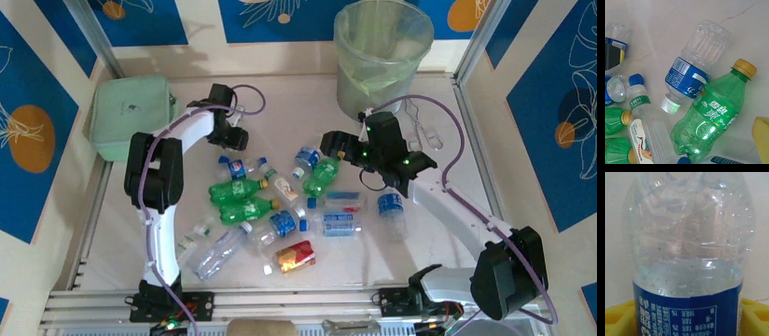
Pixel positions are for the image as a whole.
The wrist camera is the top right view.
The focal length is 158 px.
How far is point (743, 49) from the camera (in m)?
0.26
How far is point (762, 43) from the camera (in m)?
0.24
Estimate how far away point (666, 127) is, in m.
0.28
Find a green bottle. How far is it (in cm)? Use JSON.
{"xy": [715, 124], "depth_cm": 20.0}
